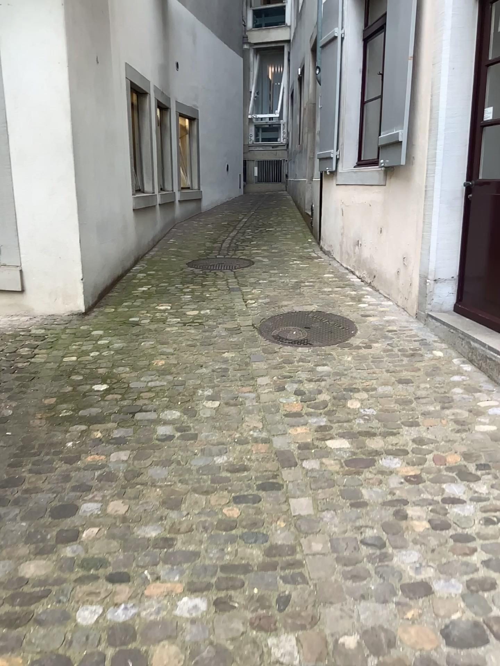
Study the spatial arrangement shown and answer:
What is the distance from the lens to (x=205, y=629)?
1667mm

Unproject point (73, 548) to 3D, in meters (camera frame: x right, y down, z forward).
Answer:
(-0.64, 0.81, 2.01)

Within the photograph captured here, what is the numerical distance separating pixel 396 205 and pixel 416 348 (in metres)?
1.40

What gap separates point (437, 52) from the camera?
3.71m

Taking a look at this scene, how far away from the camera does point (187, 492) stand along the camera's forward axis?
2297 millimetres

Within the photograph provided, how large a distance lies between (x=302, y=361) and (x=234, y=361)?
430 mm

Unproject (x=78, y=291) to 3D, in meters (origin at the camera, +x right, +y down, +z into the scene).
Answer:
(-1.39, -0.28, 4.50)

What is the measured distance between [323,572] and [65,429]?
5.04 ft

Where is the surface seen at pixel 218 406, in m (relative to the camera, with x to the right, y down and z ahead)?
(-0.16, 0.43, 3.01)

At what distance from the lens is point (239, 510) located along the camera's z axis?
7.15 ft

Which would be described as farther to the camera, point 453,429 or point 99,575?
point 453,429

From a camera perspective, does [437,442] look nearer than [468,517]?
No

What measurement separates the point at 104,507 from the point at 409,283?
288cm

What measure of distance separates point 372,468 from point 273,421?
60 cm

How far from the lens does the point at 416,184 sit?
4.06 meters

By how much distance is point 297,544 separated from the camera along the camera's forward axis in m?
2.00

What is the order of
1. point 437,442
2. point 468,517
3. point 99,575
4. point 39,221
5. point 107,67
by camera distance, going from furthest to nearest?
point 107,67 > point 39,221 > point 437,442 > point 468,517 > point 99,575

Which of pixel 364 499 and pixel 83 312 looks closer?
pixel 364 499

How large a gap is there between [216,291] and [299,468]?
8.88 ft

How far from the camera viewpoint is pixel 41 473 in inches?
96.4

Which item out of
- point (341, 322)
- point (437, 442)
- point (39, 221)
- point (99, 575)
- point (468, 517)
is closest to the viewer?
point (99, 575)

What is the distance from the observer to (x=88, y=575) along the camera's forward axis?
1.89m

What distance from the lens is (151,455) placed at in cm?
256
